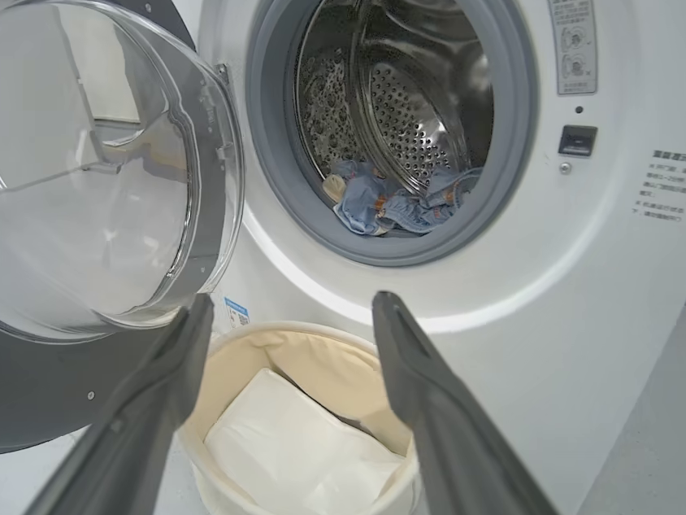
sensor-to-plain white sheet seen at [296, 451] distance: 54.4 centimetres.
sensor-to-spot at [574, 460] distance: 43.6 centimetres.
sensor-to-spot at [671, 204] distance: 29.6 centimetres.
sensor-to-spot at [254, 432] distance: 54.3 centimetres.
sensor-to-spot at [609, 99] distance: 30.3 centimetres.
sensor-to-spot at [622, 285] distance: 33.8 centimetres.
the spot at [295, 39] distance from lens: 48.4 centimetres.
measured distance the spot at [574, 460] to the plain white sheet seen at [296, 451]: 32.2 centimetres.
